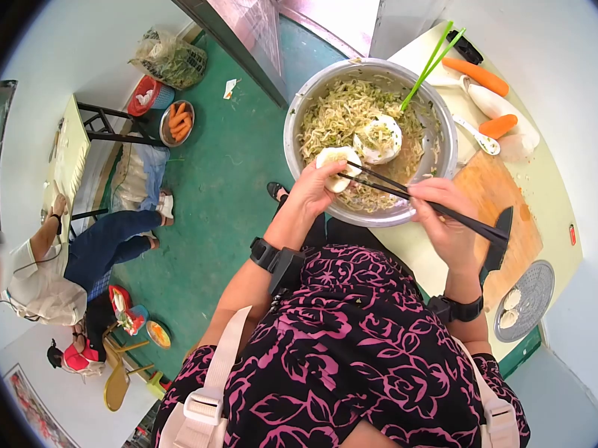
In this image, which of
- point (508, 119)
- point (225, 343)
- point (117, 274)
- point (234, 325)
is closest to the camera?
point (225, 343)

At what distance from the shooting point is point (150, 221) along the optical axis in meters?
1.202

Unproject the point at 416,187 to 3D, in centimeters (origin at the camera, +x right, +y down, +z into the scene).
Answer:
(12.5, -4.0, 22.0)

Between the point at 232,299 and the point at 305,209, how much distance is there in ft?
0.572

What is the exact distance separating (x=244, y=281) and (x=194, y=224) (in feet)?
3.852

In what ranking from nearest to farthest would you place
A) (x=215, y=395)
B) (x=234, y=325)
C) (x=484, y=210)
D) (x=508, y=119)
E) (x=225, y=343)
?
(x=215, y=395)
(x=225, y=343)
(x=234, y=325)
(x=508, y=119)
(x=484, y=210)

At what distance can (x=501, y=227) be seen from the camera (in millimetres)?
410

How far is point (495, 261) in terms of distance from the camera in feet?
1.376

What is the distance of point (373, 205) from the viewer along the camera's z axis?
44.9cm

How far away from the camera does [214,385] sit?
0.159 m

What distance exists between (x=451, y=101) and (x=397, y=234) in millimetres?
362

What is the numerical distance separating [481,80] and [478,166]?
22.9cm

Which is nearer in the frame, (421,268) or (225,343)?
(225,343)

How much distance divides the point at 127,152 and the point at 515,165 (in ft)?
6.099

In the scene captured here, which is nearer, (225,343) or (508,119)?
(225,343)

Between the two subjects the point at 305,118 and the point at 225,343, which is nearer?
the point at 225,343

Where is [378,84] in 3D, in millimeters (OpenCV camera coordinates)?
(161, -294, 397)

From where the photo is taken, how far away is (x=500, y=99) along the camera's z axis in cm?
30.5

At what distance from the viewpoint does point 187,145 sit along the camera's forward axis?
1.278 metres

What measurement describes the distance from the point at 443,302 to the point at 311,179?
10.35 inches

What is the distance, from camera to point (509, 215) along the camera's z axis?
0.401m

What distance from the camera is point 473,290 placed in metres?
0.231

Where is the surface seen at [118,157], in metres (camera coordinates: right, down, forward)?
(-1.351, -0.484, 1.258)
